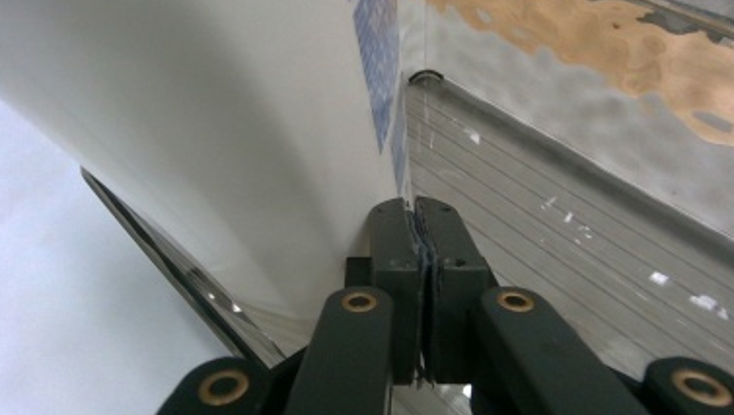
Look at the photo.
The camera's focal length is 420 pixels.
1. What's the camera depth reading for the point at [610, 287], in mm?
About 160 mm
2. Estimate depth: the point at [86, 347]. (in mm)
About 171 mm
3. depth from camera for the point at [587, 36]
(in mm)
About 150 mm
